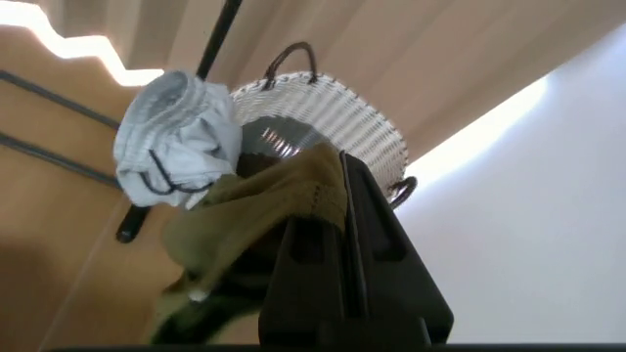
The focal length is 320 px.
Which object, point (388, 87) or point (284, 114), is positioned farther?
point (388, 87)

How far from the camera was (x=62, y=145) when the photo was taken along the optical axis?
2.310ft

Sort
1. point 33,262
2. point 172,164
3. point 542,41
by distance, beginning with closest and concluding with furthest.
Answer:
point 172,164
point 33,262
point 542,41

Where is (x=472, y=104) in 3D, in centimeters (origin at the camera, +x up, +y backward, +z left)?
(20.9, -91.2, -46.6)

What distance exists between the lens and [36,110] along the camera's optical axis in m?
0.706

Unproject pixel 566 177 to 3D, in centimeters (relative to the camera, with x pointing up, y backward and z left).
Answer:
(-0.2, -71.3, -58.1)

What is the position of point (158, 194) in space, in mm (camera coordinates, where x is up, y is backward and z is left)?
(-24, -437, 212)

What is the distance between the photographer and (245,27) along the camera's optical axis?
0.868 meters

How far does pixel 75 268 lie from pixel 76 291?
0.046 m

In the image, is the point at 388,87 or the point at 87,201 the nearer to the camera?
the point at 87,201

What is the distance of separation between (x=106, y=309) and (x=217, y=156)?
0.464 metres

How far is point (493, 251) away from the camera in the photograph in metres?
0.794

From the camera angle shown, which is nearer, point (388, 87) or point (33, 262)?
point (33, 262)

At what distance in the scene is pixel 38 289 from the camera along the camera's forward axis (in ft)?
1.925

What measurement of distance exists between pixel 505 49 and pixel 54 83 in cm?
110.9

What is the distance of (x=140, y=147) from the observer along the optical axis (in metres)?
0.393

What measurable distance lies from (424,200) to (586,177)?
1.368ft

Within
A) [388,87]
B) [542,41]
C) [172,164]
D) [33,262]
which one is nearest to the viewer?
[172,164]

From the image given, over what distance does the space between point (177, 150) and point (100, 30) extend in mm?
709

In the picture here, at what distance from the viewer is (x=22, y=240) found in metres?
0.600

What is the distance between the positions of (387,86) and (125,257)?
2.694 feet

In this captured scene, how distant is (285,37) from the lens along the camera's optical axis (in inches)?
35.20

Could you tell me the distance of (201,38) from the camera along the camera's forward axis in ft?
2.917
